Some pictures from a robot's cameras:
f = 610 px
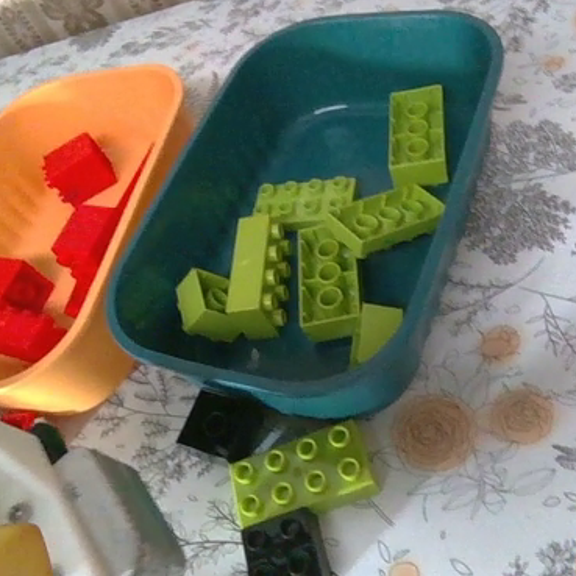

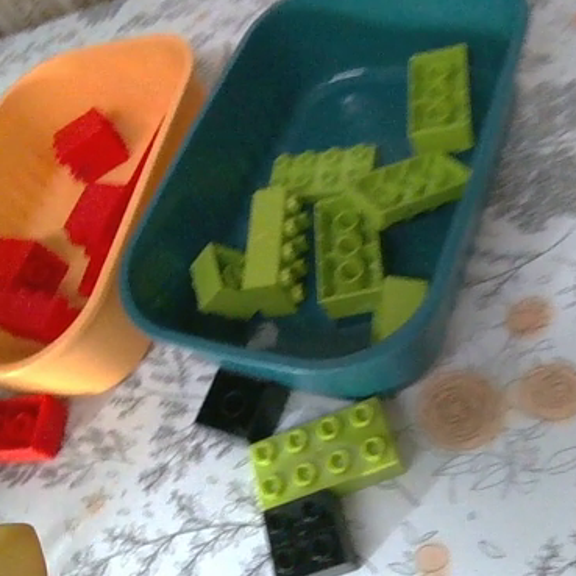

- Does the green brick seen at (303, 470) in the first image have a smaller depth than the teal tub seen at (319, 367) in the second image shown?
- Nope.
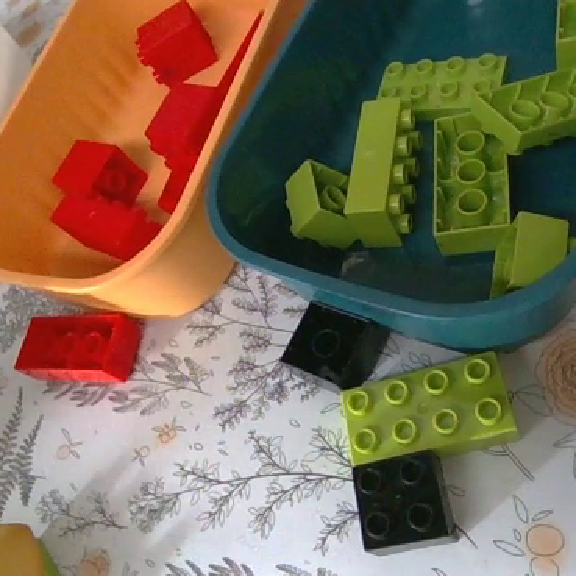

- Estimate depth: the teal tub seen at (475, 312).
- About 7.6 in.
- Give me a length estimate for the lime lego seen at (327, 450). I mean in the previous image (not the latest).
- About 2.6 in.
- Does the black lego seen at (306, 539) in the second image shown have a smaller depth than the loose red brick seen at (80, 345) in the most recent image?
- Yep.
